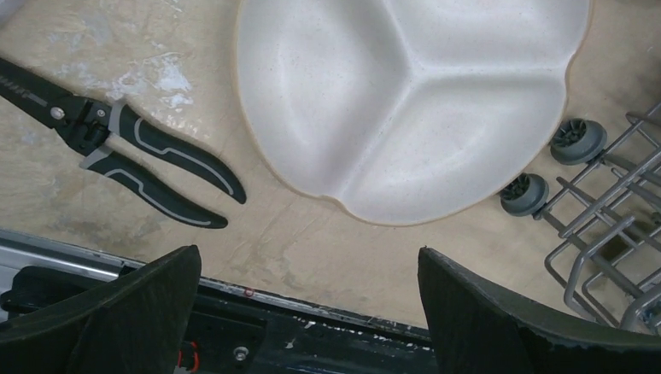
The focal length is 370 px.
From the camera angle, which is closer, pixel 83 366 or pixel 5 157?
pixel 83 366

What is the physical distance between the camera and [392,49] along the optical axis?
21.7 cm

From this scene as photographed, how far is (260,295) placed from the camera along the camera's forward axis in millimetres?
324

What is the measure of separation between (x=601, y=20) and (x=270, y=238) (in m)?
0.283

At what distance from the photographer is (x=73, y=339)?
0.071 metres

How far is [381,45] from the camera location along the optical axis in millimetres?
219

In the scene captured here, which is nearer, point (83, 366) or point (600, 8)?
point (83, 366)

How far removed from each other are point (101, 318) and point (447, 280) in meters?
0.091

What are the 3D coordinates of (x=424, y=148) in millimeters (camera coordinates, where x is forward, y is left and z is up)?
(266, -67, 28)

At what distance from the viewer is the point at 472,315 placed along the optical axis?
0.303 feet

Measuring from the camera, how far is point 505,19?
228 mm

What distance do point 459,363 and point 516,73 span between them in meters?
0.192

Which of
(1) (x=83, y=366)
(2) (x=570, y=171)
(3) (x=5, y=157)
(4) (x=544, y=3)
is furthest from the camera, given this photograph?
(2) (x=570, y=171)

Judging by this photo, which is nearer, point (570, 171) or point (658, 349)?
point (658, 349)

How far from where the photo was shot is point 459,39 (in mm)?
227

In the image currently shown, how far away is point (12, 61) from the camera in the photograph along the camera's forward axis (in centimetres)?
21.6

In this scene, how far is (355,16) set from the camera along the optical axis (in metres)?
0.216

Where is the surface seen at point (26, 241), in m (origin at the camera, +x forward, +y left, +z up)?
(0.271, 0.229, -0.041)

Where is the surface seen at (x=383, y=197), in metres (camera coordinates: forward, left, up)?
(0.267, -0.038, -0.008)

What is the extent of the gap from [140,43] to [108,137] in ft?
0.219

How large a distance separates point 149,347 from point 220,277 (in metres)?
0.214

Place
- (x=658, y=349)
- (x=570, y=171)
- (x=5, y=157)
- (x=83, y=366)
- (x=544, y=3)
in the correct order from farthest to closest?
1. (x=570, y=171)
2. (x=5, y=157)
3. (x=544, y=3)
4. (x=83, y=366)
5. (x=658, y=349)

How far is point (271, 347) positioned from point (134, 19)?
0.293 meters
